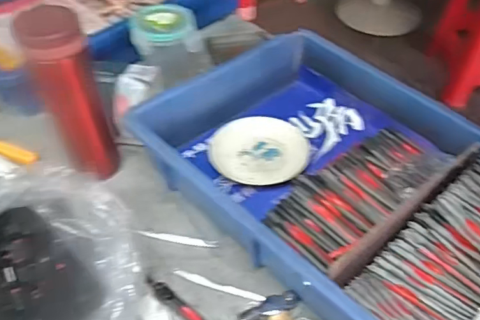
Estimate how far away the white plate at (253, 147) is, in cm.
60.3
